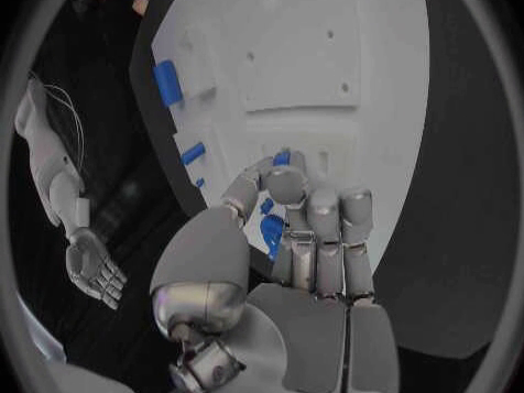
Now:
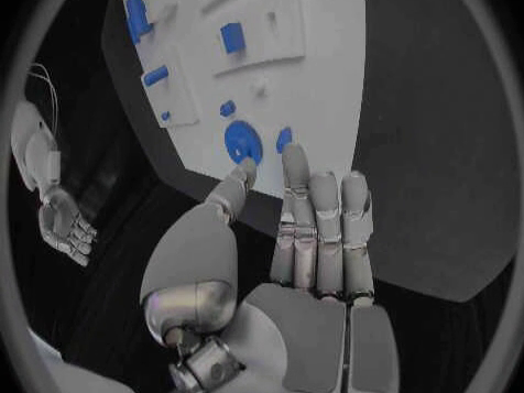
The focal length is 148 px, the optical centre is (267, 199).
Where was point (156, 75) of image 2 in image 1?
[193, 153]
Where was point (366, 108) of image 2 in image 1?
[393, 236]
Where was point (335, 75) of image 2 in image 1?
[372, 214]
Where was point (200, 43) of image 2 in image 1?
[242, 138]
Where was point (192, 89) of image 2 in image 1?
[229, 171]
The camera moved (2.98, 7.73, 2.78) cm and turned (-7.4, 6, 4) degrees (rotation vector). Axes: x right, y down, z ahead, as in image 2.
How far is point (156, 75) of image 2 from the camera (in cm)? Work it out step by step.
Same point in image 1: (193, 153)
Lens distortion: too large to triangulate
Estimated depth: about 15.3 cm
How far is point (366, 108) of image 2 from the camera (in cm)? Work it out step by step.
Same point in image 1: (393, 236)
Lens distortion: too large to triangulate
Estimated depth: about 11.4 cm
